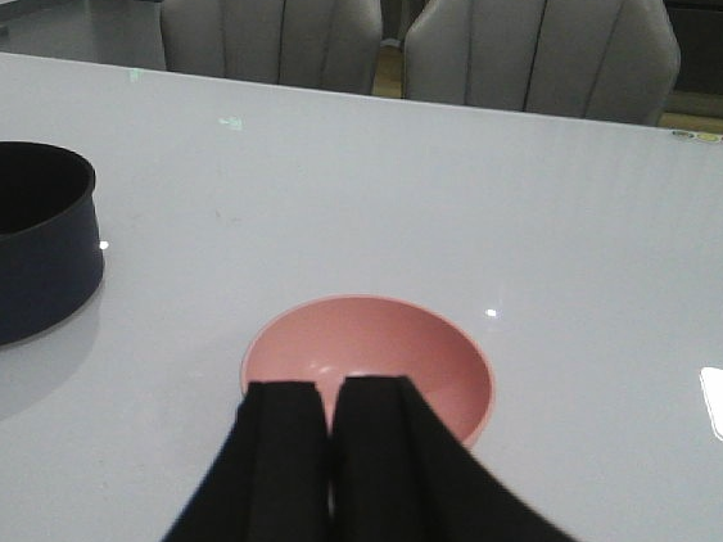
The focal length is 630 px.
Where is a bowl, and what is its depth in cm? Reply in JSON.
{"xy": [328, 339], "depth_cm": 39.2}
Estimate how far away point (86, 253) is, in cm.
45.8
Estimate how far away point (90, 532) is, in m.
0.318
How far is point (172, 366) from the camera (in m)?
0.421
